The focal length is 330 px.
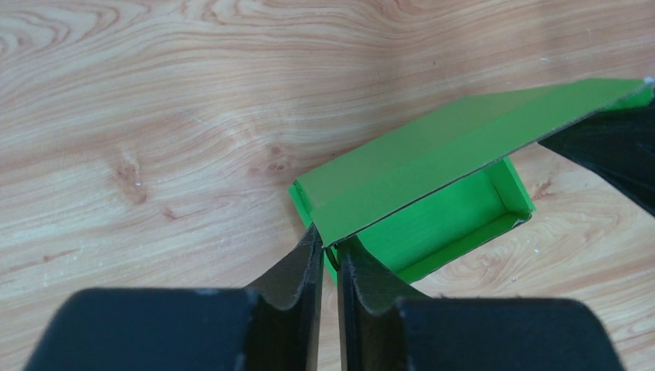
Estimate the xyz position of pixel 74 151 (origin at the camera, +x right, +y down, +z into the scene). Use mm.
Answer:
(-157, -22, 200)

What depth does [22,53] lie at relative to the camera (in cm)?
19.3

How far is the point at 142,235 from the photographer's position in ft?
0.684

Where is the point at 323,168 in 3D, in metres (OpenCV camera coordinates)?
(-0.006, -0.012, 0.208)

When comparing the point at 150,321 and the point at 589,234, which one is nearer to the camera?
the point at 150,321

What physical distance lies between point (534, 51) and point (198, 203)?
0.838 ft

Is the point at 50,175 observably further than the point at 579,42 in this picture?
No

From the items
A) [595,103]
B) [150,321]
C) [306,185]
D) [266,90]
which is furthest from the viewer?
[266,90]

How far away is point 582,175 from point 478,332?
27.9 cm

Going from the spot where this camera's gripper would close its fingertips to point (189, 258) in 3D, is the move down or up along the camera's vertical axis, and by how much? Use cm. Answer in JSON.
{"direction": "down", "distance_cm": 2.7}

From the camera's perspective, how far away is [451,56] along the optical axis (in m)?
0.229

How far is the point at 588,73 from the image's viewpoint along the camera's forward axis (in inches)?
9.62

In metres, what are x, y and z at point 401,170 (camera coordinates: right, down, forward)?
(0.028, -0.007, 0.136)

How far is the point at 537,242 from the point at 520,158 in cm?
6.4

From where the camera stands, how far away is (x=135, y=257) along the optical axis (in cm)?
20.9

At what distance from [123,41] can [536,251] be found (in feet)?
1.030

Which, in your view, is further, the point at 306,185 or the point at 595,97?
the point at 306,185

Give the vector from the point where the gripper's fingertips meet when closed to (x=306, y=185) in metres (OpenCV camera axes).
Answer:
(-0.014, -0.019, 0.044)

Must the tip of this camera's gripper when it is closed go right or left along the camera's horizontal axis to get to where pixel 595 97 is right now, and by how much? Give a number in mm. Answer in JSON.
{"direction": "right", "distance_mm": 97}

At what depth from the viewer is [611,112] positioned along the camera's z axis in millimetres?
130

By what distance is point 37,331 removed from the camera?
20.3cm

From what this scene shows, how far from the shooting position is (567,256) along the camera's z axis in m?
0.251

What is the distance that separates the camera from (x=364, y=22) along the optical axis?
0.219 m

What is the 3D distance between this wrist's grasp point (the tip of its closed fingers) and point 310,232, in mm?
24

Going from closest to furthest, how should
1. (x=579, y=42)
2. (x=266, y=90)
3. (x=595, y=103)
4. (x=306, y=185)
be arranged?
(x=595, y=103), (x=306, y=185), (x=266, y=90), (x=579, y=42)

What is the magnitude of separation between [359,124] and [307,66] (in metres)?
0.051
